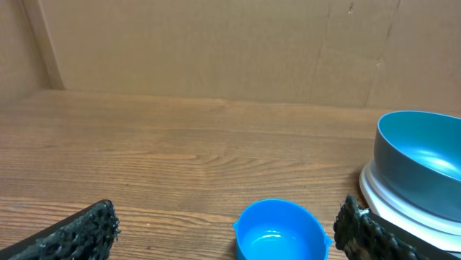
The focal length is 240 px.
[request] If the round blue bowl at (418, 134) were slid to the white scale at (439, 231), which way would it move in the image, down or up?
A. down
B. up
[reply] A. down
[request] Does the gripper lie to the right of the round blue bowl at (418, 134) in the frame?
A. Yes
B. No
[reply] B. No
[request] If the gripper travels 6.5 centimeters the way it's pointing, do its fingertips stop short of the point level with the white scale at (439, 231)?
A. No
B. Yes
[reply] B. Yes
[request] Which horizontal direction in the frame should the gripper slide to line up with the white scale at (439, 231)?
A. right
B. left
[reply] A. right
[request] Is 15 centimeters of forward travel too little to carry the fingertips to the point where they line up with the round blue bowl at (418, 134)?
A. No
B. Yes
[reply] B. Yes
